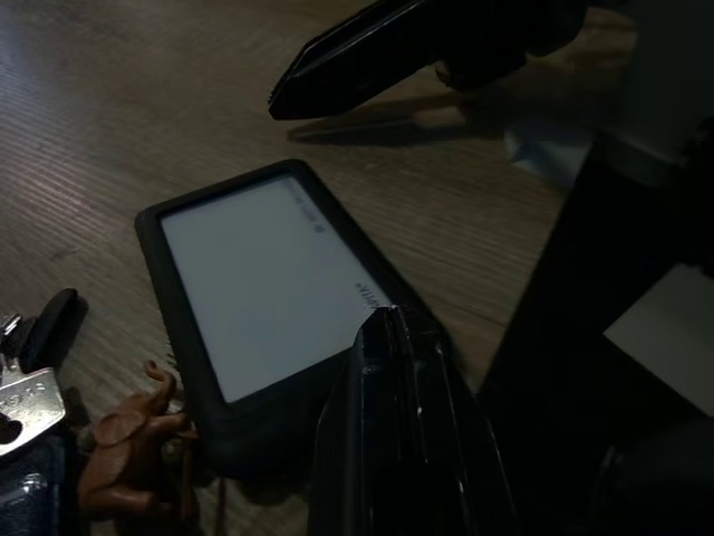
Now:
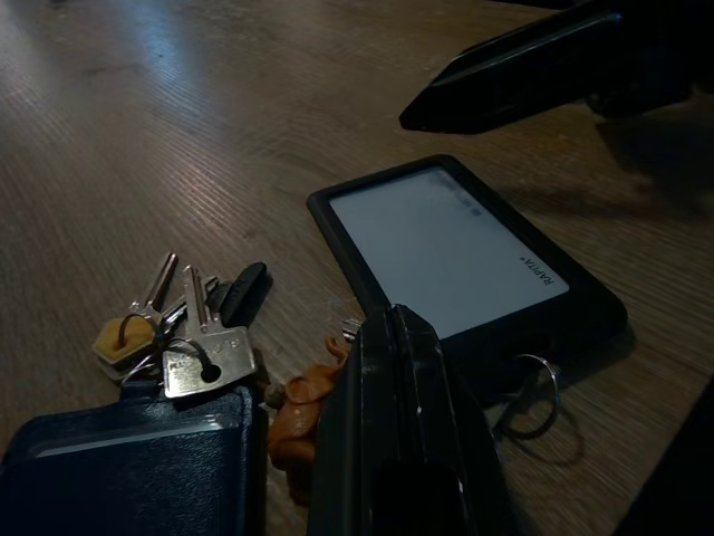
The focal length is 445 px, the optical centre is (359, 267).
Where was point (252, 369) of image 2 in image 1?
[61, 414]
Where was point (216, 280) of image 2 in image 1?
[19, 317]
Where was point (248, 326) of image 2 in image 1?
[58, 364]
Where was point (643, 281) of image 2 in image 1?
[457, 248]
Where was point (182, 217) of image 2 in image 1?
out of view
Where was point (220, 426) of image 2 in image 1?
[25, 489]
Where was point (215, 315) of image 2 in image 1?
[13, 361]
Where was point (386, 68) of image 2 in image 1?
[208, 50]
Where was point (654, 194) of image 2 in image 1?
[465, 162]
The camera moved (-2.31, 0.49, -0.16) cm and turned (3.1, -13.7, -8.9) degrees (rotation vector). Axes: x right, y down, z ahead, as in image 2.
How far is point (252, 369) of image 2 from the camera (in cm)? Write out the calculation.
Match in image 1: (61, 414)
Lens distortion: too large to triangulate
Estimated depth ≈ 13.0 cm
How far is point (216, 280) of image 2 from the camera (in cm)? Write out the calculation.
Match in image 1: (19, 317)
Lens distortion: too large to triangulate
Estimated depth ≈ 16.5 cm
